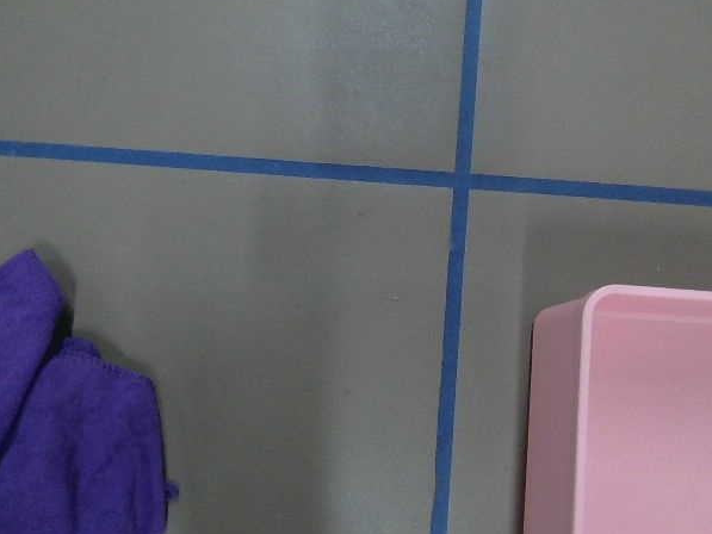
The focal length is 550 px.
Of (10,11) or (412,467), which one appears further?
(10,11)

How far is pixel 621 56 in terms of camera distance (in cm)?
35.3

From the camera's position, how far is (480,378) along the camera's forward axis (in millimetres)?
341

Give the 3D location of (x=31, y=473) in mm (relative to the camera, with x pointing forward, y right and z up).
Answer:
(289, -170, -109)

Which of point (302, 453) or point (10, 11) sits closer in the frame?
point (302, 453)

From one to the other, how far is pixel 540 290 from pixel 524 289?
10mm

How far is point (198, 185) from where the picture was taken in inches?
13.90

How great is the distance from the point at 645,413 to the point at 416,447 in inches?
5.58

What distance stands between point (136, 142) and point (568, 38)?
0.286 m

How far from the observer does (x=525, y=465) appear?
338 millimetres

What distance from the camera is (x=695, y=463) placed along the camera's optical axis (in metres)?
0.332

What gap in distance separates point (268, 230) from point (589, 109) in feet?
0.718

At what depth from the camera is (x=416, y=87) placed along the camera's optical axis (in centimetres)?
35.5

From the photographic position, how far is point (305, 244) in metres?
0.349

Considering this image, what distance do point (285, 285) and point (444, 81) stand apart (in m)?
0.165

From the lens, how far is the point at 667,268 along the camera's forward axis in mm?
344

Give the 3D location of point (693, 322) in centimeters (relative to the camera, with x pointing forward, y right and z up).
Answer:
(33.7, 20.8, -3.4)

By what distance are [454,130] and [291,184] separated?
0.110 meters

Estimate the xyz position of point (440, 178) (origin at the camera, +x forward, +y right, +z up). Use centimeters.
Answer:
(35.1, 5.4, 5.7)

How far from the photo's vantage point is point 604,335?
33.9 centimetres
